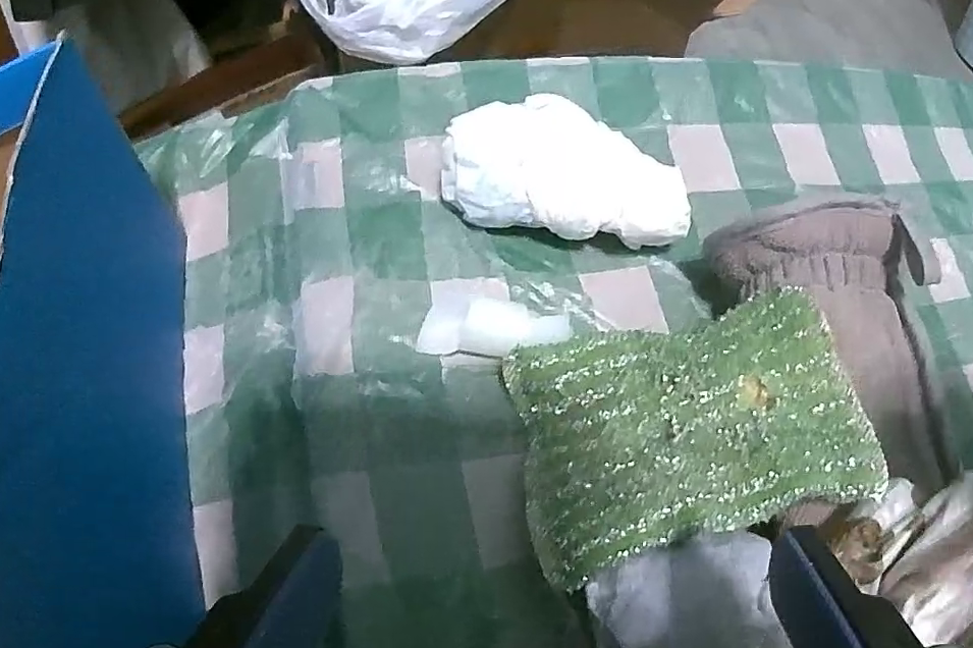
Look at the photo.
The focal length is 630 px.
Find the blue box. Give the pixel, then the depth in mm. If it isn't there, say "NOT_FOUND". (89, 337), 131 mm
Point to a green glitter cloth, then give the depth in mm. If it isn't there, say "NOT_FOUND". (680, 409), 183 mm
